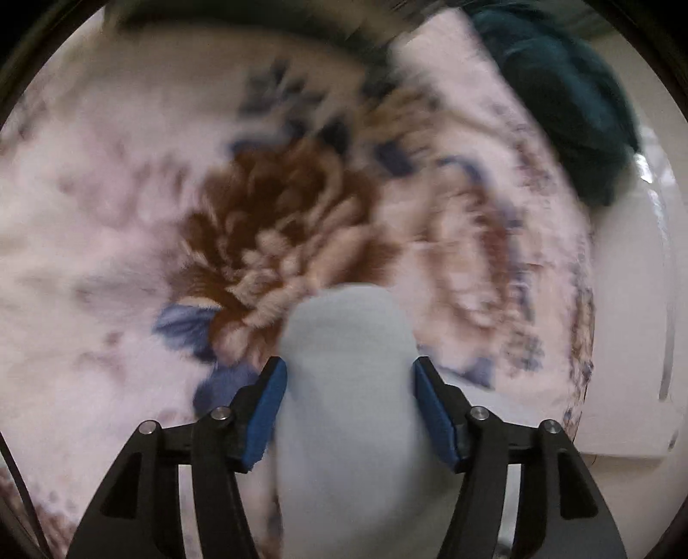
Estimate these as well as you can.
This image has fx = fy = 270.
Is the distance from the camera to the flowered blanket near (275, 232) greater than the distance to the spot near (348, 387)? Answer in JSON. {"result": true}
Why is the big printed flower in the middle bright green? It isn't green; it's brown and beige.
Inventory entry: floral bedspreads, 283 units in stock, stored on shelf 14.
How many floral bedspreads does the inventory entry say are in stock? 283 units
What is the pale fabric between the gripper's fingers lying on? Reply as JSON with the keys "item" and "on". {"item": "pale fabric", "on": "floral-patterned fabric"}
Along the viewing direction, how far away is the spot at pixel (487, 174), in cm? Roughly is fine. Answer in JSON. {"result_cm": 27}
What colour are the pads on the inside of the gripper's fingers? Blue
